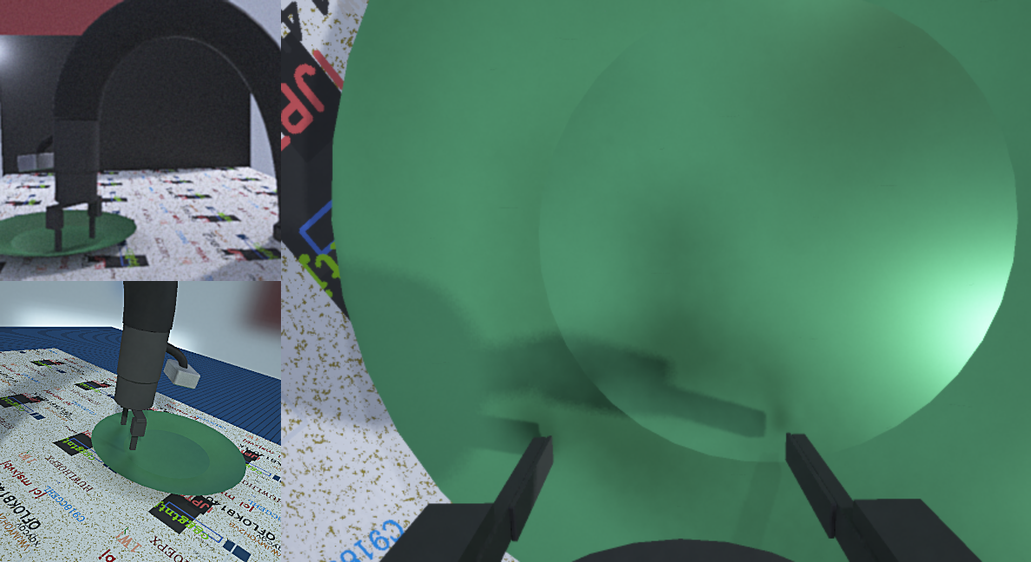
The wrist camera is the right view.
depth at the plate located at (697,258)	11.3 cm
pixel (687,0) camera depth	10.3 cm
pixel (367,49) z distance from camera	9.5 cm
